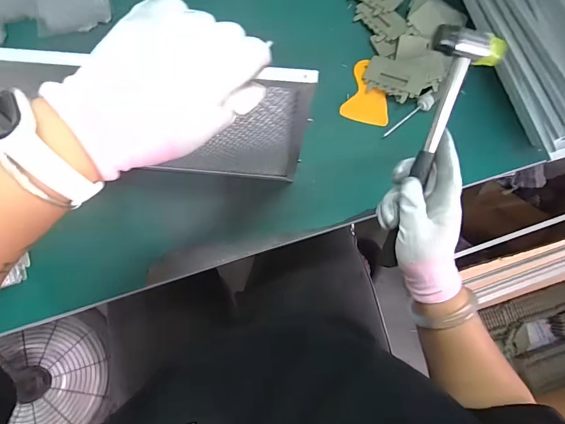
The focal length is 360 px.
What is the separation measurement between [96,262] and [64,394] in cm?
56.5

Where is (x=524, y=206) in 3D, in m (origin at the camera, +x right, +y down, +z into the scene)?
(0.688, -0.015, 1.019)

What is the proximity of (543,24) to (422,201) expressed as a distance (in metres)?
0.265

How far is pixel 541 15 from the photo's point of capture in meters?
0.410

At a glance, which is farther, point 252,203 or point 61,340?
point 61,340

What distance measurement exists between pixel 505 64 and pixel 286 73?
1.259 ft

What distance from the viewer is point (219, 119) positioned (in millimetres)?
253

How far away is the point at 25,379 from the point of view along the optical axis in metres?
0.817

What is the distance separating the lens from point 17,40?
53.6 centimetres

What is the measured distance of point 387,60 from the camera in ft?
1.749

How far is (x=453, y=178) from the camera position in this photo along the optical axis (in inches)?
13.98

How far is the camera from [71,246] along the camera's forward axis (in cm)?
49.5

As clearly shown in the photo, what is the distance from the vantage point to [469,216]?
3.596 ft

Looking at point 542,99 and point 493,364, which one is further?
point 542,99

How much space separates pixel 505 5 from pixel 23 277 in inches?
27.89

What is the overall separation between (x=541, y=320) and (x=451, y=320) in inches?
28.58

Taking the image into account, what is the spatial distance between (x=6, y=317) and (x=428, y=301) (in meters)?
0.519

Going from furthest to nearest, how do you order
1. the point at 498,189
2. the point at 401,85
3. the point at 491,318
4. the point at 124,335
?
1. the point at 498,189
2. the point at 491,318
3. the point at 124,335
4. the point at 401,85

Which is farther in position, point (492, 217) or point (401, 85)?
point (492, 217)

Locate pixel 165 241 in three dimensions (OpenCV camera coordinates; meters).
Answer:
(-0.180, 0.045, 0.545)

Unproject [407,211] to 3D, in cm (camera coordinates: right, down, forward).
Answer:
(12.5, -0.1, 35.6)

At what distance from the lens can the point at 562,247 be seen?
735 mm

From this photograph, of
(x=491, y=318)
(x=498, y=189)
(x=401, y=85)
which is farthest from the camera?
(x=498, y=189)
